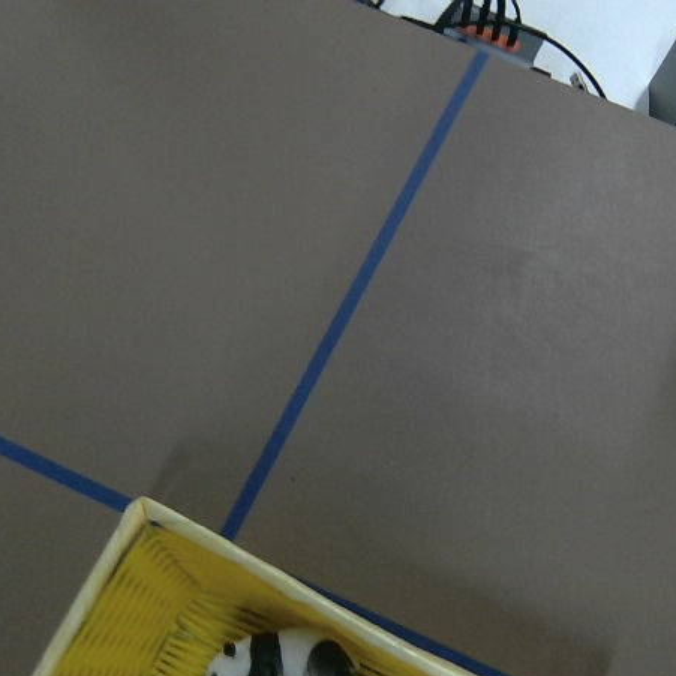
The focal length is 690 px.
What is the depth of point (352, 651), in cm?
39.7
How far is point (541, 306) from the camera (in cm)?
48.1
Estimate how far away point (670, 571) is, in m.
0.438
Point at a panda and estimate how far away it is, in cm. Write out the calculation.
Location: (282, 663)
Endpoints: (206, 675), (354, 668)
Size in pixels = sqrt((354 - 206)^2 + (675 - 668)^2) = 148 px
Real size: about 8.2 cm
Distance from the camera = focal length * real size / size in pixels = 690 * 8.2 / 148 = 38.2 cm
